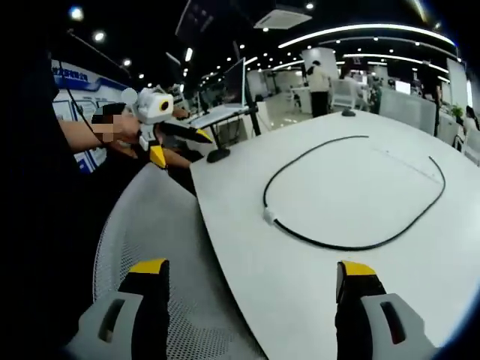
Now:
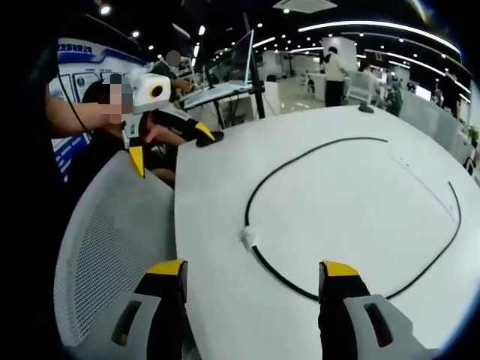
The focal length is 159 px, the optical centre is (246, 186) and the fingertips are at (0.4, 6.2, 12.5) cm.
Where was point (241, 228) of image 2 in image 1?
[262, 210]
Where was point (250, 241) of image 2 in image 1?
[272, 217]
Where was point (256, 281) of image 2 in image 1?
[282, 244]
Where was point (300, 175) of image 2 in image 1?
[300, 171]
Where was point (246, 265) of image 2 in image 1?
[271, 235]
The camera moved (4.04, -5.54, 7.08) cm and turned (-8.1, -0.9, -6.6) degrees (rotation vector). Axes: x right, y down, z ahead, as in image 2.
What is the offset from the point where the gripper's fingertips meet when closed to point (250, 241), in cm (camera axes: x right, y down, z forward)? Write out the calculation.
Match in image 1: (272, 217)
Lens distortion: small
Corrected for the turn = (272, 217) rotated by (8.1, 0.9, 6.6) degrees = (272, 197)
Disparity in y = 197 - 241 = -44 px
Pixels from centre = 197 - 186 = 11 px
Depth = (focal length × move down - pixels from centre × move ahead) / disparity = (159 × (-5.54) - 11 × 7.08) / (-44) = (-880.86 - 77.88) / (-44) = -958.74 / (-44) = 21.8 cm
Right of the camera ≈ 0.6 cm
Down from the camera ≈ 8.0 cm
Offset = (right, down, depth) - fingertips = (0.6, 8.0, 21.8) - (0.4, 6.2, 12.5) = (0.2, 1.8, 9.3) cm
Between the fingers? no
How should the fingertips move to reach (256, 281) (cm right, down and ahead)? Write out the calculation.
Match in image 1: (282, 244)
Lens distortion: too large to triangulate
Depth ≈ 18.1 cm
Right of the camera ≈ 1.2 cm
Down from the camera ≈ 12.5 cm
Offset = (right, down, depth) - fingertips = (1.2, 12.5, 18.1) - (0.4, 6.2, 12.5) = (0.8, 6.3, 5.6) cm
Between the fingers? no
